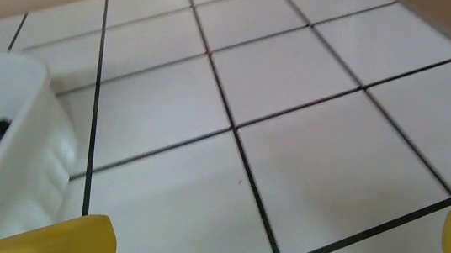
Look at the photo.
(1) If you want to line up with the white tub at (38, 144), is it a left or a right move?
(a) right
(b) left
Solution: (b)
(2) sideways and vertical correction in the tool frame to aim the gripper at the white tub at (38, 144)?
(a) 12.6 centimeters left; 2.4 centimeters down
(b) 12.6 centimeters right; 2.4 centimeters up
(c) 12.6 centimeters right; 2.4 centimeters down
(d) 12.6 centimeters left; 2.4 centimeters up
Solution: (a)
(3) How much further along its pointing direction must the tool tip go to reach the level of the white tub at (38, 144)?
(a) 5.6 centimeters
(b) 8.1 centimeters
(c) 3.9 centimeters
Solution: (b)
